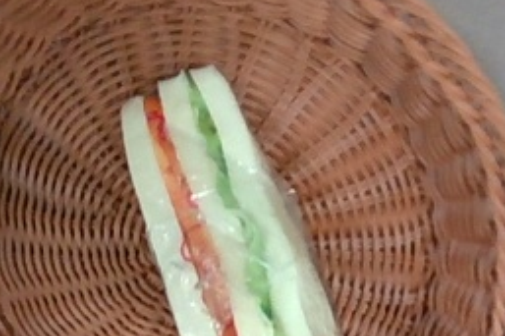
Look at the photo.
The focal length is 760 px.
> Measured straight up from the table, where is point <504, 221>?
5.9cm
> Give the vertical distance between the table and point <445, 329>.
3.0cm
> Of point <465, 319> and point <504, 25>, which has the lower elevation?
point <504, 25>
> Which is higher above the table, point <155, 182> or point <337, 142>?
point <155, 182>
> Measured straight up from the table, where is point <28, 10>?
3.6cm
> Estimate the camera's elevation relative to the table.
35.2cm
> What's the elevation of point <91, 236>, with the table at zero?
1.6cm
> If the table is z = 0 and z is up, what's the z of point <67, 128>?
1.7cm
